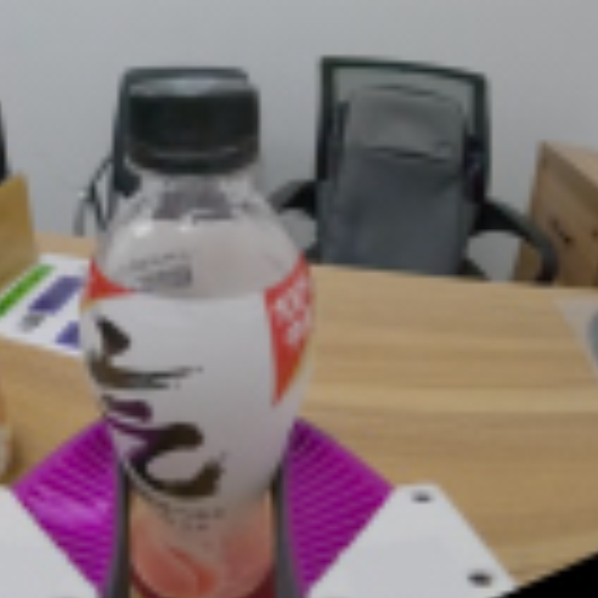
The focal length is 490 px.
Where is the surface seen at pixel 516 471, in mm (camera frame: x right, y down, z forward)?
(142, 112, 278)

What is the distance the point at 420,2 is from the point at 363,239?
831 mm

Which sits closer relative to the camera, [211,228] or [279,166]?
[211,228]

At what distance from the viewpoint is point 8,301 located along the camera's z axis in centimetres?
38.2

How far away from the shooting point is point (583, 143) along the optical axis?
4.701ft

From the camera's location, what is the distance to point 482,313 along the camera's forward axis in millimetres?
432

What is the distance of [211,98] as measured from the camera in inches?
3.38

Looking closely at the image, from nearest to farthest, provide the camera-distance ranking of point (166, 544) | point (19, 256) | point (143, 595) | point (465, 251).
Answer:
point (166, 544), point (143, 595), point (19, 256), point (465, 251)

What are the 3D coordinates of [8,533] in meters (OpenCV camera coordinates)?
(-0.055, 0.050, 0.079)

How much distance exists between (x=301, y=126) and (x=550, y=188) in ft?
2.615

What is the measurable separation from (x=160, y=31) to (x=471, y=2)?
0.998 metres

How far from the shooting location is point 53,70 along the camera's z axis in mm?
1426

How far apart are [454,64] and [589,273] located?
830mm

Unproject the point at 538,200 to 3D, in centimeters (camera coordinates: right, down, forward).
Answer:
(63.6, -22.9, 116.0)

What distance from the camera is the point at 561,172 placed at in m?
1.011

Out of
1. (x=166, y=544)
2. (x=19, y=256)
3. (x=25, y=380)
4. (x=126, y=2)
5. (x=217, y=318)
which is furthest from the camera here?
(x=126, y=2)

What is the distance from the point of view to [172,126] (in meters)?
0.087

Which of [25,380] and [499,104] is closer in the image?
[25,380]

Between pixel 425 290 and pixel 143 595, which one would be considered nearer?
pixel 143 595

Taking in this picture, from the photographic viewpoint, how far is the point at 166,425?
10.0cm

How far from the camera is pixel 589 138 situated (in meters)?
1.421

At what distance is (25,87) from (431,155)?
4.660ft

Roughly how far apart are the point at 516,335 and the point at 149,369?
14.99 inches
